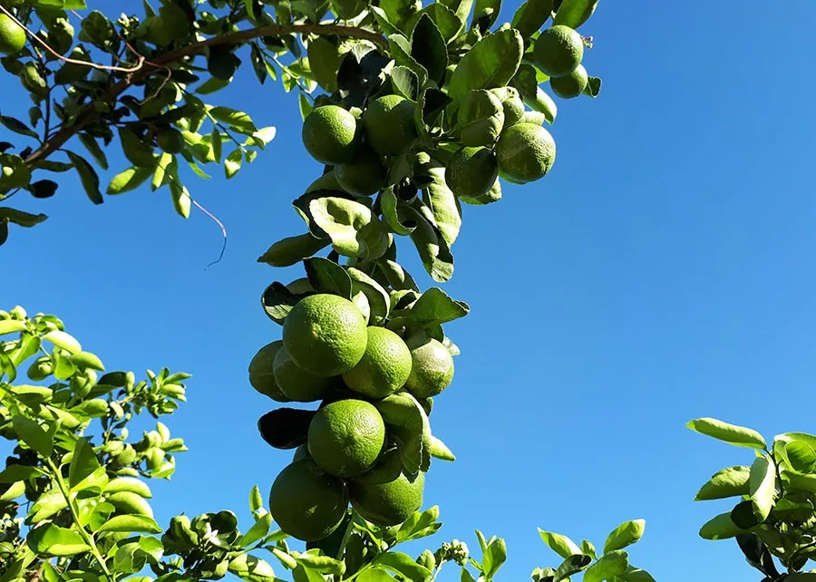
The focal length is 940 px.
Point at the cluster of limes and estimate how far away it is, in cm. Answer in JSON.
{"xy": [345, 413], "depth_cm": 59.8}
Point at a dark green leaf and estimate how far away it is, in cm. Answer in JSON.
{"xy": [488, 63], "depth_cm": 69.0}
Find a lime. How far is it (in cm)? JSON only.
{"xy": [325, 334], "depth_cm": 57.6}
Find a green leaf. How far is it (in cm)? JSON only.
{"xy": [728, 432], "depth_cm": 77.7}
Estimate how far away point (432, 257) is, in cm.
68.6
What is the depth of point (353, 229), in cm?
64.6
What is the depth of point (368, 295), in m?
0.644
